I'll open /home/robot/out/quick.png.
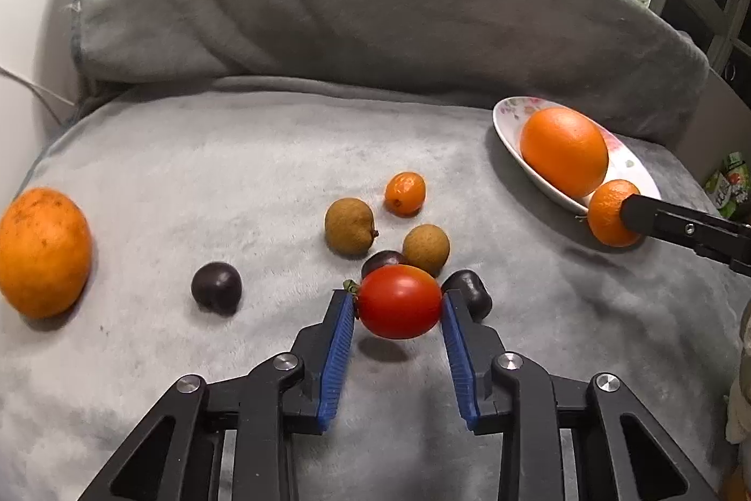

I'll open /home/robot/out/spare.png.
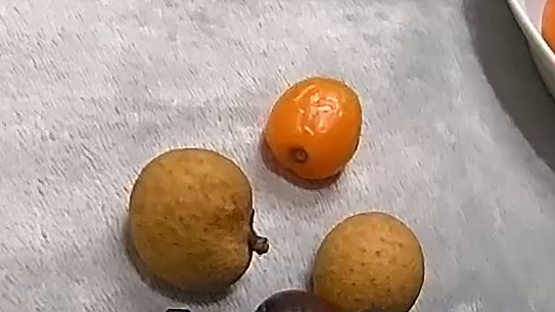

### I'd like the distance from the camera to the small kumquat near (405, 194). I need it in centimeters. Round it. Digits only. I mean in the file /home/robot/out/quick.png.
19

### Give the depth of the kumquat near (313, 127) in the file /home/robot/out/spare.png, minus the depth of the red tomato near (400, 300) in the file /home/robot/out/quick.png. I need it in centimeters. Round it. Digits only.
4

